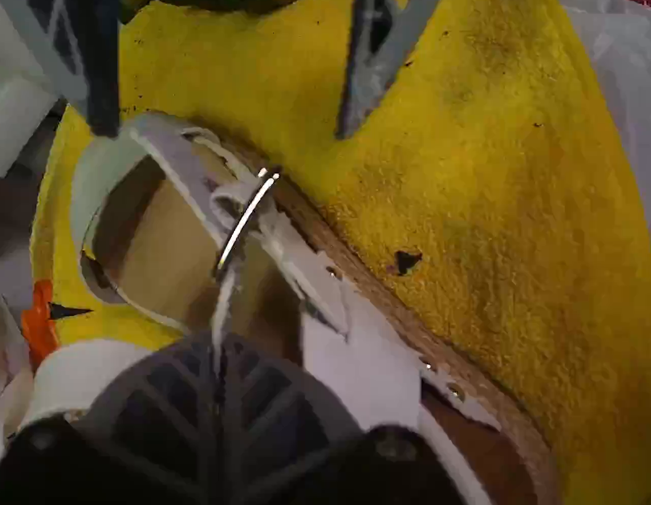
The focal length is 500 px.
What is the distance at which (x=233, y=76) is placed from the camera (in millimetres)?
226

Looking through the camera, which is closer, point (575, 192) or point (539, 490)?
point (539, 490)

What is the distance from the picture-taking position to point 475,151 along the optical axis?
0.539 feet

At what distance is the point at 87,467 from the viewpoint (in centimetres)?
6.5

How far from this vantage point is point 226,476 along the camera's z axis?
7.2cm

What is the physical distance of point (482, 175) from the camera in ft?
0.53

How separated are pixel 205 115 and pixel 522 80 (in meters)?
0.14

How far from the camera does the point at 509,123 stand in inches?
6.39

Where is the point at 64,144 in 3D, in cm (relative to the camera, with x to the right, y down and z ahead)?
(-17.7, -7.3, 30.9)

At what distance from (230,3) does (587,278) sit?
0.622 ft

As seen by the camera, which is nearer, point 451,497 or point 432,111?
point 451,497

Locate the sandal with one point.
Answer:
(276, 271)

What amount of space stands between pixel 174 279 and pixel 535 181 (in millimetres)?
135

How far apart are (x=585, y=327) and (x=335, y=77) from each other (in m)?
0.13

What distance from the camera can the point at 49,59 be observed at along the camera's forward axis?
69 millimetres

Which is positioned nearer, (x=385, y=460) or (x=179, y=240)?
(x=385, y=460)

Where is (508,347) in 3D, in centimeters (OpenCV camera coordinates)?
(5.2, 2.7, 14.7)

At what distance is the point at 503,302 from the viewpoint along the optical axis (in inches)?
5.87
